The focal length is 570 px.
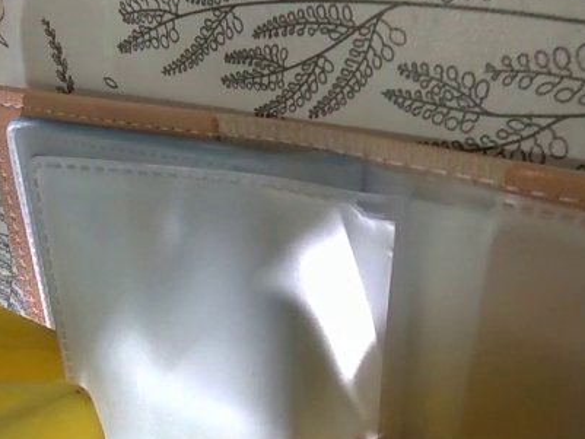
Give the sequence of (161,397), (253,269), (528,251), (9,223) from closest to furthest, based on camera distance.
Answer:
(528,251)
(253,269)
(161,397)
(9,223)

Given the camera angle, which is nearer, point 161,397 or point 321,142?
point 321,142

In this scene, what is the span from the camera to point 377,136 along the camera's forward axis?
7.7 cm

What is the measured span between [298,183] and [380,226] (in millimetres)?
13

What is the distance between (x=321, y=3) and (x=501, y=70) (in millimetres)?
25

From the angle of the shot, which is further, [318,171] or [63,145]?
[63,145]

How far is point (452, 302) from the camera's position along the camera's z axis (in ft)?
0.24

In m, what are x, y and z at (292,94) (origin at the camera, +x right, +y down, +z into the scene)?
(0.000, -0.018, 0.083)

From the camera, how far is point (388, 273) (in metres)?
0.08

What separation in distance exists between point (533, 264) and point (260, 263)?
39 mm

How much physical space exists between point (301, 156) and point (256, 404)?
4.4 cm

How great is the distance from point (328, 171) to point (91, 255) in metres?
0.05

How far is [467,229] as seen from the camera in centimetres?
7.1

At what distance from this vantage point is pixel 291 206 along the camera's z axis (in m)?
0.08

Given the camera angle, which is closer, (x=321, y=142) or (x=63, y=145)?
(x=321, y=142)

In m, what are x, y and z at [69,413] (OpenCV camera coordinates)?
(-0.034, 0.029, 0.084)

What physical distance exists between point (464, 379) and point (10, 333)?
0.08 meters

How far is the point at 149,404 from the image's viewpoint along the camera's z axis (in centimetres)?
11.3

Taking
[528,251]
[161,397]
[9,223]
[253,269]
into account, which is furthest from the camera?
[9,223]

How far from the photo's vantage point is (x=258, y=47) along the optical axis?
0.08m

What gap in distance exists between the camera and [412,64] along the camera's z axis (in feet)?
0.24

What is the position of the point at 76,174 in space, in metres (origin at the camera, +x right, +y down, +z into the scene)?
(-0.039, -0.008, 0.104)

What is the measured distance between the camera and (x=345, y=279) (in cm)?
8.1
